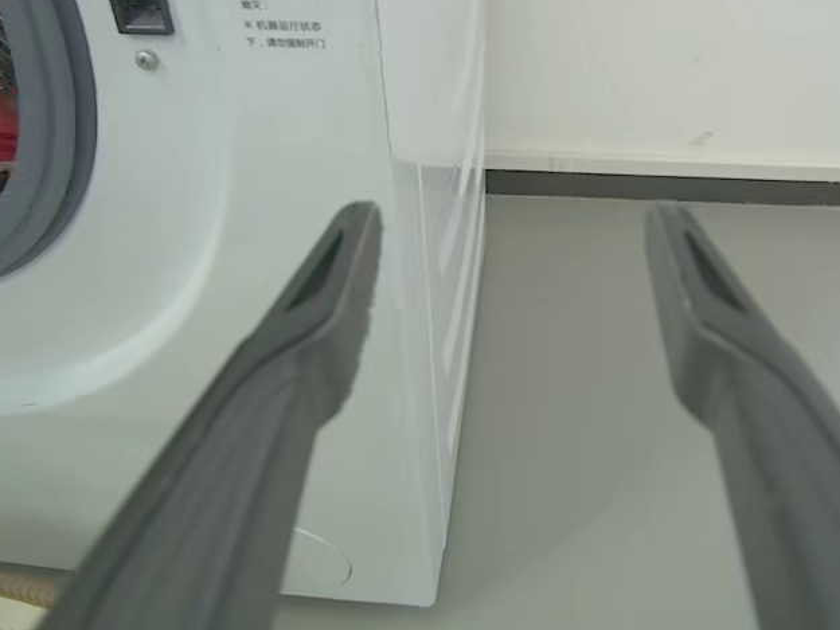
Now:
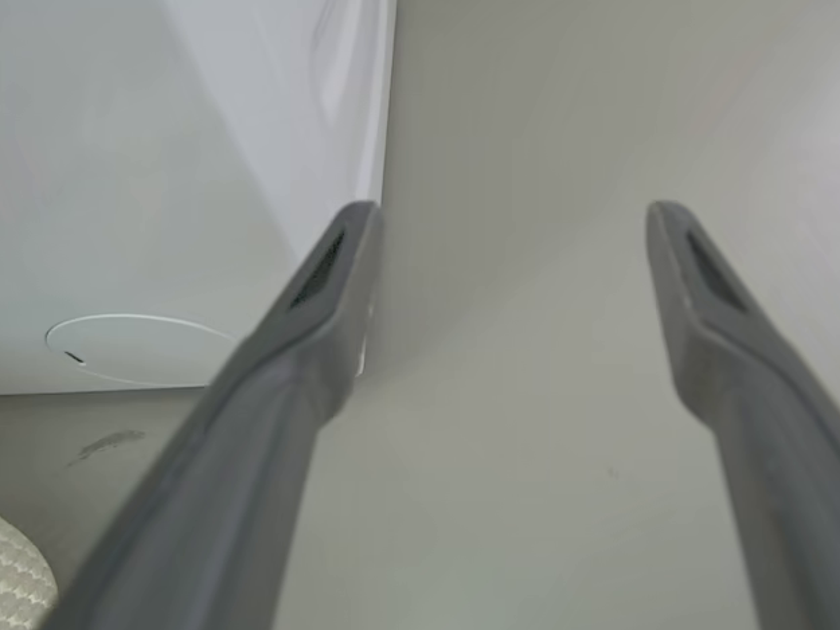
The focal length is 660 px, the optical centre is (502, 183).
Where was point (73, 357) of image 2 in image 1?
hidden
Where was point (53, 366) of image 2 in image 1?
hidden
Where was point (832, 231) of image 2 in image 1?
out of view
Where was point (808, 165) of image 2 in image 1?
hidden
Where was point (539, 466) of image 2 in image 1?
out of view
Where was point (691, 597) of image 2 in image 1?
out of view
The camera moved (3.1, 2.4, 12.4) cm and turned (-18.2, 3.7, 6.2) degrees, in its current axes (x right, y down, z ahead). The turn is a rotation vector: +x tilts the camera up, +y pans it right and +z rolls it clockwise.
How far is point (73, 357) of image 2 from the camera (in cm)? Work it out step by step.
Same point in image 1: hidden, so can't triangulate
Depth ≈ 39.2 cm
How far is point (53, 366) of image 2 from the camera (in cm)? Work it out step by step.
Same point in image 1: hidden, so can't triangulate
Depth ≈ 40.1 cm
